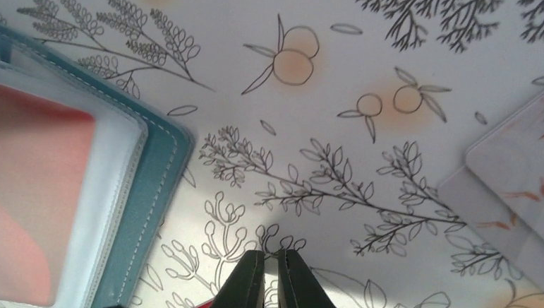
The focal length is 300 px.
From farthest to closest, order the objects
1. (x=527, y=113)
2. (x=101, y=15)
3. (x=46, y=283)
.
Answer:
(x=46, y=283) > (x=101, y=15) > (x=527, y=113)

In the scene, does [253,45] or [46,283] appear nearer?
[253,45]

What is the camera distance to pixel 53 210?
4.28 inches

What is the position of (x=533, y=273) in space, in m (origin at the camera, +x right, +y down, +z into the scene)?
(0.066, 0.030, 0.076)

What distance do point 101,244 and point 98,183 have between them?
0.026m

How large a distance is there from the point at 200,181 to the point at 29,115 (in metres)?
0.060

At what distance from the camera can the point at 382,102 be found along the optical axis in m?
0.077

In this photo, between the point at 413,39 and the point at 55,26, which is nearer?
the point at 413,39

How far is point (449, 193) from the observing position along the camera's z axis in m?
0.077

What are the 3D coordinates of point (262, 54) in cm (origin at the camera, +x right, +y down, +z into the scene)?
(-0.3, -2.7, 8.2)

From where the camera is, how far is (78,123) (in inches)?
3.80

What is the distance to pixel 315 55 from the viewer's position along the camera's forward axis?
7.9 centimetres

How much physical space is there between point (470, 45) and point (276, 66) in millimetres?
46

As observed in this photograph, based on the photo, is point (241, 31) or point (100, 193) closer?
point (241, 31)

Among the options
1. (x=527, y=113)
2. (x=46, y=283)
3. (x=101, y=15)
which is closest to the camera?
(x=527, y=113)

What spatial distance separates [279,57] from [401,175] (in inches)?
1.76

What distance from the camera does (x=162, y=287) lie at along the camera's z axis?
0.115 m

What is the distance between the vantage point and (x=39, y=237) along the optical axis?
0.114m

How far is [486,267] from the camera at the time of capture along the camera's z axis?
0.079 m

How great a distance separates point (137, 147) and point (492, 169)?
0.099m

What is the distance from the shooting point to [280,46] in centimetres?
8.1

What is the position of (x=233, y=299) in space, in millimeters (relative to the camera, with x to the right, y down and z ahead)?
(-8, 30, 62)

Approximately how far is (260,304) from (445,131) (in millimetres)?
67
